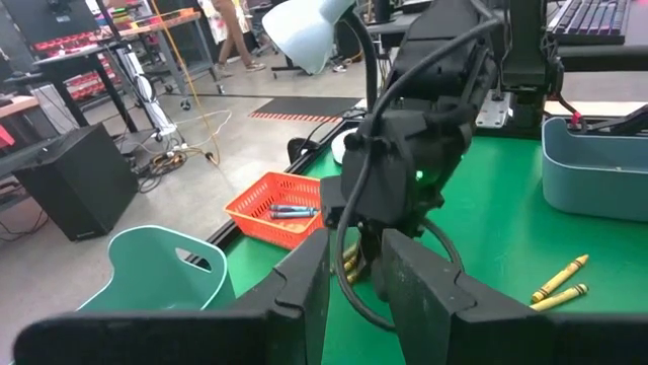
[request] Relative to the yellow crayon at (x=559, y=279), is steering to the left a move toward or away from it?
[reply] Away from.
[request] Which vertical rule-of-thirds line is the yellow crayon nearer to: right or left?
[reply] Right.
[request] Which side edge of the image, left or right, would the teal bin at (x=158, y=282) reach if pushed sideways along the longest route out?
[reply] Right.
